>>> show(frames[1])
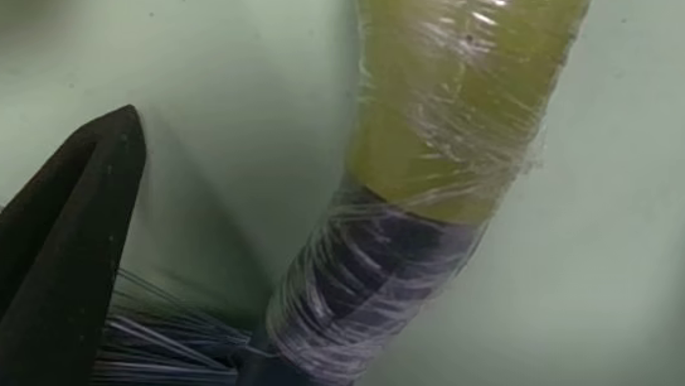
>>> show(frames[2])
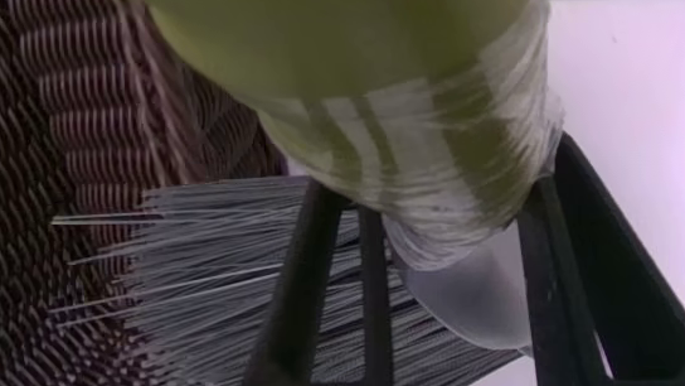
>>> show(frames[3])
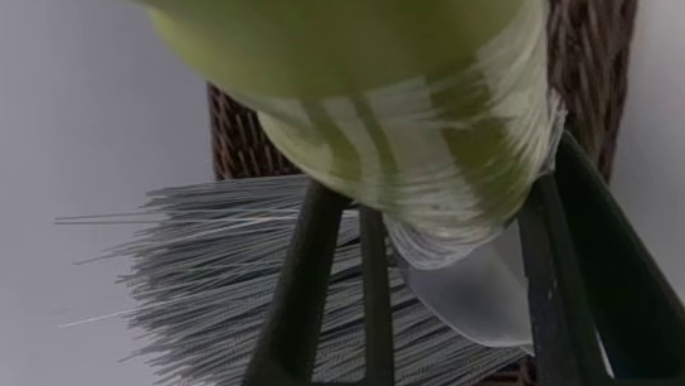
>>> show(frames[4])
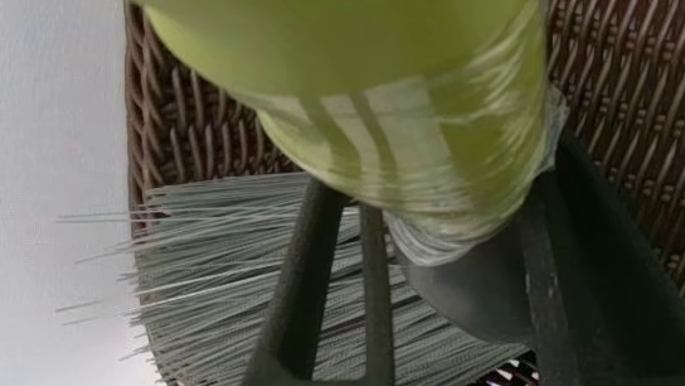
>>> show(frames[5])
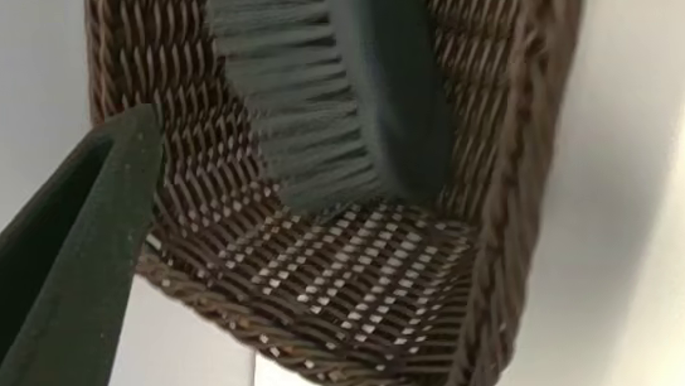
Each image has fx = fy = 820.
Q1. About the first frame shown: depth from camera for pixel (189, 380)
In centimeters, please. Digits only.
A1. 14.4

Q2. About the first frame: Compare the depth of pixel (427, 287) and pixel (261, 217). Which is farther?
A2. pixel (261, 217)

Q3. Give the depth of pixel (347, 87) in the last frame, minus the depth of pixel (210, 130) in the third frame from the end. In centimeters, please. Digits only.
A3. -10.5

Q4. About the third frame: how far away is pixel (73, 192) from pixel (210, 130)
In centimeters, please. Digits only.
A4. 7.1

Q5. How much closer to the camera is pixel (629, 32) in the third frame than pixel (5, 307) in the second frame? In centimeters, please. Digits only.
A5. 8.4

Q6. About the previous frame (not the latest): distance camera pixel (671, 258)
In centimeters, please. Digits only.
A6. 23.7

